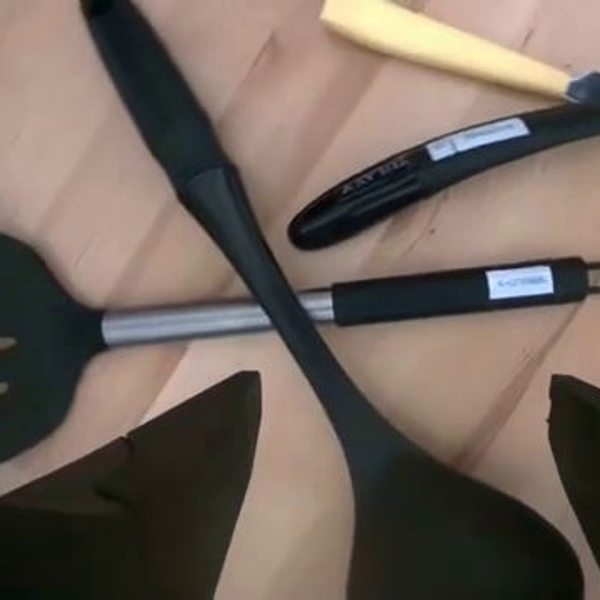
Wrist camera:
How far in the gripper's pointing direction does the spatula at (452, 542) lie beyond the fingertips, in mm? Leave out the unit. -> 75
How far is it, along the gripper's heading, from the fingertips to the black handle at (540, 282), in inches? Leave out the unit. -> 4.7
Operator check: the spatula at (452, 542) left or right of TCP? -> right
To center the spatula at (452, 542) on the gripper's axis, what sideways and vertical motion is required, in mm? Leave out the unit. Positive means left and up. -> (-27, -113)
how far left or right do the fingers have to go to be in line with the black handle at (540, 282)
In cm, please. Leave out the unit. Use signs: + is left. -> -6.5
